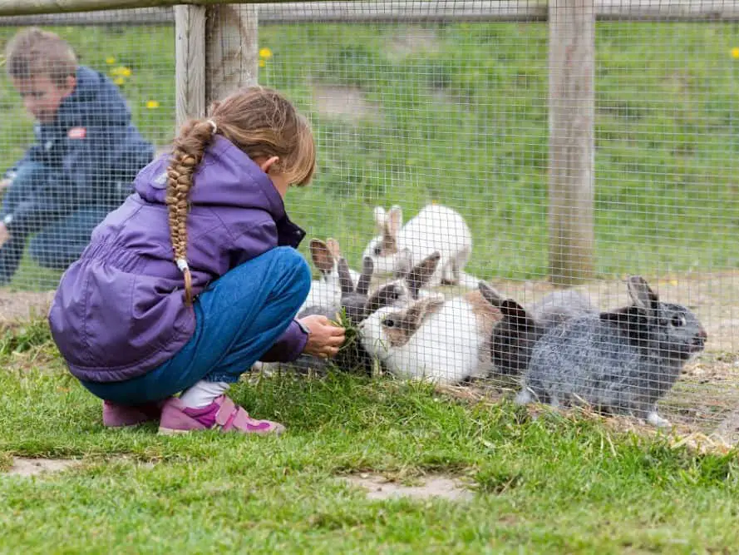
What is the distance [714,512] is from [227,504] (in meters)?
1.25

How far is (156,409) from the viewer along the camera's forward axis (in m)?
7.35

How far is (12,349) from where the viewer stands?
9510 millimetres

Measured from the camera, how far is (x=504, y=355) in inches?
313

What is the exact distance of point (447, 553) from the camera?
475cm

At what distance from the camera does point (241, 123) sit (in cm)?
698

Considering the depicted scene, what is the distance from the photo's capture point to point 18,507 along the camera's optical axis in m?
5.39

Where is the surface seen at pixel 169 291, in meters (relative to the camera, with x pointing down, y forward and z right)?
(0.05, 6.59, -0.64)

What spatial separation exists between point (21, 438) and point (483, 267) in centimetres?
411

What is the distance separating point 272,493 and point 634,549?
115 cm

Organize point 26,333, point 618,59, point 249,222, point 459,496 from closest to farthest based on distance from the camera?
1. point 459,496
2. point 249,222
3. point 26,333
4. point 618,59

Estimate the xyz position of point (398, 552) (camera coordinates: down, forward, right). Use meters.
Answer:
(0.63, 4.75, 0.07)

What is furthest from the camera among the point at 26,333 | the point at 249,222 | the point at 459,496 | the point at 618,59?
the point at 618,59

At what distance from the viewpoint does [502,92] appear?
14159 mm

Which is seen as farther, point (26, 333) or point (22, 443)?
point (26, 333)

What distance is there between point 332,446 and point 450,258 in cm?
420

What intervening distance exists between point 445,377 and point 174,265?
1675 millimetres

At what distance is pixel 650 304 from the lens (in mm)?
7283

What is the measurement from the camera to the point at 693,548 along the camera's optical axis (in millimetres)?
4745

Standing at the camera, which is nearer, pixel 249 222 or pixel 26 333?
pixel 249 222

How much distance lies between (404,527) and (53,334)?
2109 mm

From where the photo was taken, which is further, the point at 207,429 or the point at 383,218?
the point at 383,218

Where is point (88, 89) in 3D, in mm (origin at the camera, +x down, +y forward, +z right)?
(-1046, 11510, -1564)
